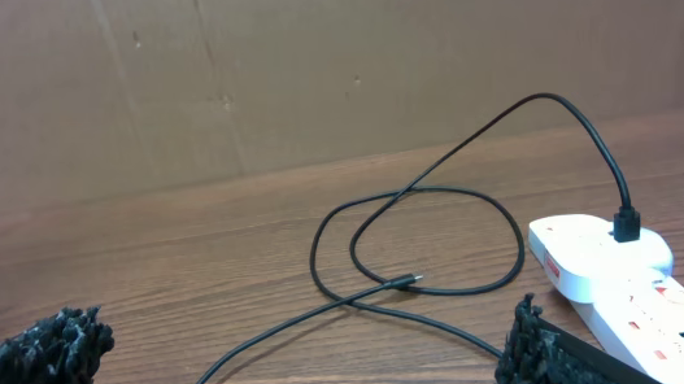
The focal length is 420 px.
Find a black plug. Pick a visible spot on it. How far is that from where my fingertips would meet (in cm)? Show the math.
Where the fingertips would meet: at (303, 333), depth ≈ 9.5 cm
Black plug: at (627, 217), depth ≈ 27.2 cm
Ahead = object depth − fingertip depth = 27.2 − 9.5 = 17.7 cm
Right of the fingertips ≈ 21.1 cm
Down from the fingertips ≈ -1.0 cm
Total distance = √(ahead² + right² + down²) = √(17.7² + 21.1² + (-1.0)²) = 27.6 cm
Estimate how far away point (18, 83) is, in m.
0.63
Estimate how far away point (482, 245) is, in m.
0.39
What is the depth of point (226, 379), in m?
0.32
